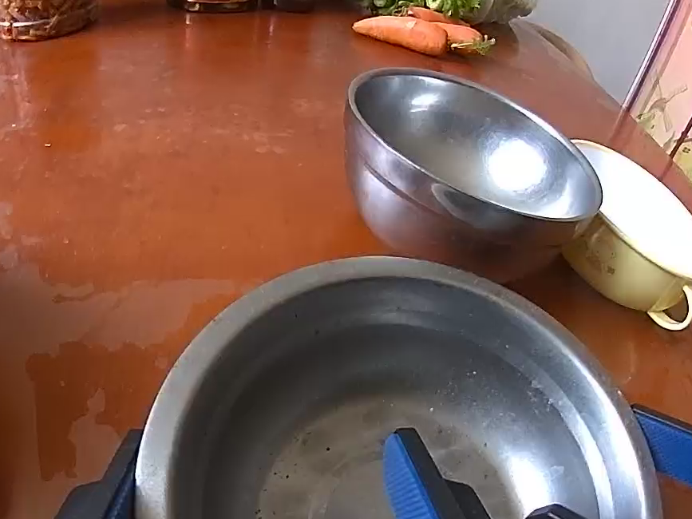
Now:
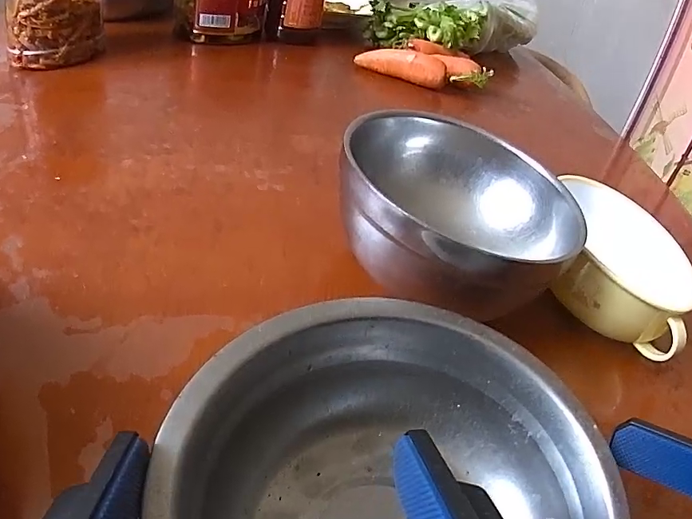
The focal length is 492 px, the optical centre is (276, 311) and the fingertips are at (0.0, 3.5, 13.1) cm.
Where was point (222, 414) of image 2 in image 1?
[223, 385]
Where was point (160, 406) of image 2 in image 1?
[155, 376]
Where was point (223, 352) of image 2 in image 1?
[223, 316]
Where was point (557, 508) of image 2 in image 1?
[582, 480]
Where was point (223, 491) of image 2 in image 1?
[226, 470]
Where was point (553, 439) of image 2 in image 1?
[576, 406]
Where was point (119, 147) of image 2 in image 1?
[112, 112]
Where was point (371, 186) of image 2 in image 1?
[379, 139]
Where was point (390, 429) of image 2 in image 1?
[402, 399]
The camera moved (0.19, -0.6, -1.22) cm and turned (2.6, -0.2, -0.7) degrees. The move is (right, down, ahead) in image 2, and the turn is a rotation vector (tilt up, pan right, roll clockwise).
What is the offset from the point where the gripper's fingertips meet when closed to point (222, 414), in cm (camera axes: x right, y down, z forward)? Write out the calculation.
In image 1: (223, 385)
Lens distortion: too large to triangulate
Depth by eye ~ 13.6 cm
Right of the camera = (x - centre x) * depth / focal length = (222 - 276) * 13.6 / 492 = -1.5 cm
Down from the camera = (y - centre y) * depth / focal length = (414 - 311) * 13.6 / 492 = 2.8 cm
Offset = (right, down, depth) - fingertips = (-1.5, 2.8, 13.6) - (0.0, 3.5, 13.1) = (-1.5, -0.7, 0.5) cm
Would closing now pinch that exact spot? maybe
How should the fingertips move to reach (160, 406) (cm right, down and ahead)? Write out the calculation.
In image 1: (155, 376)
Lens distortion: small
With the camera's turn undone = (155, 376) rotated by (-2.6, 0.2, 0.7) degrees = (155, 397)
Disparity in y = 397 - 406 = -9 px, too small to triangulate
Depth by eye ~ 17.6 cm
Right of the camera ~ -4.3 cm
Down from the camera ~ 3.5 cm
Offset = (right, down, depth) - fingertips = (-4.3, 3.5, 17.6) - (0.0, 3.5, 13.1) = (-4.3, 0.0, 4.5) cm
Would closing now pinch that exact spot? no
